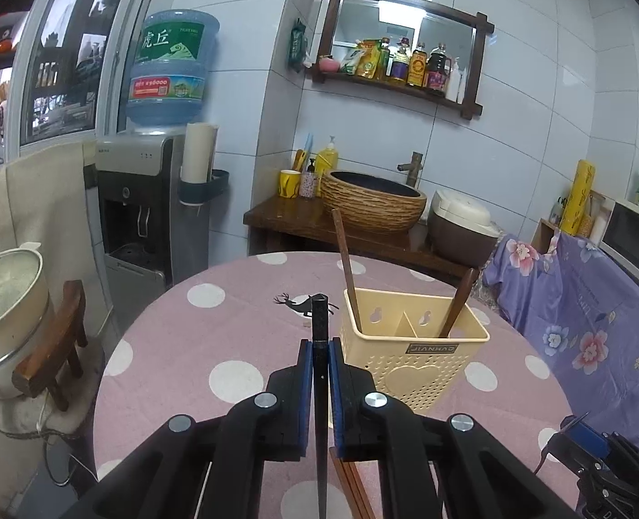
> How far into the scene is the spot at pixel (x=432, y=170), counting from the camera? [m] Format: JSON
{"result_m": 1.123}
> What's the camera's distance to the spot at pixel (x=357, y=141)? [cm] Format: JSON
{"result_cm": 113.8}
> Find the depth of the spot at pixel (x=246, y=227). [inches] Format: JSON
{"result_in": 38.0}
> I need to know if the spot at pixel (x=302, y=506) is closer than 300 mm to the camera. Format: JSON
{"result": true}
